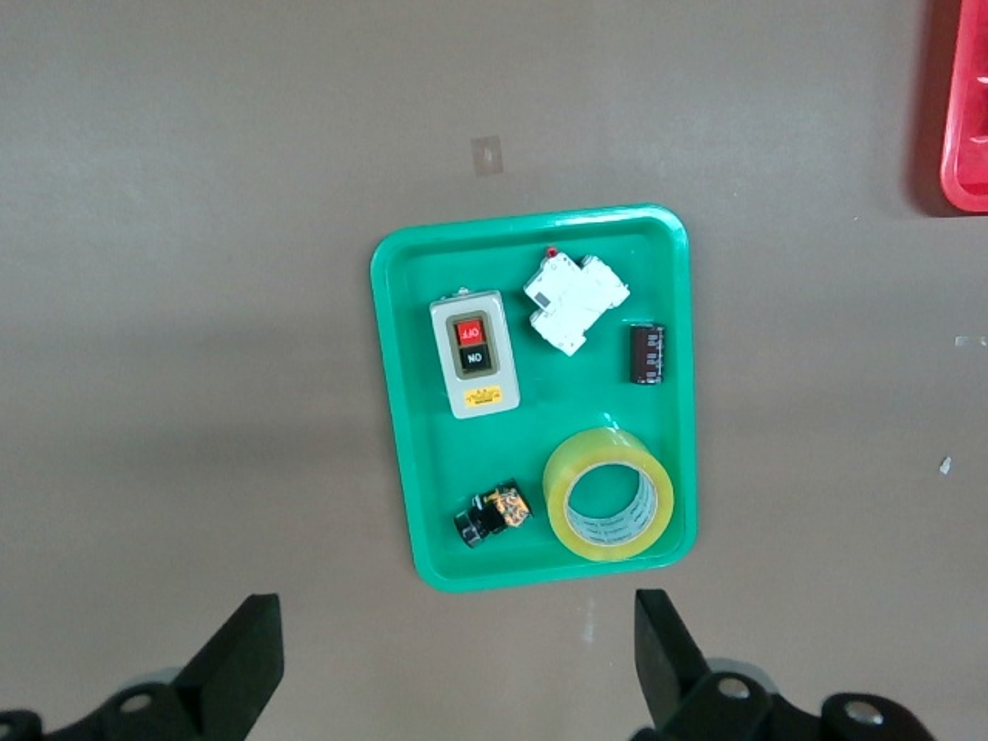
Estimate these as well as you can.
Please say whether the tape appears left or right of the green tray @ (451, 459) in the photo.
Options: left | right
right

Would the gripper's fingertips be past the tape after a 250 mm push forward?
Options: Yes | No
No

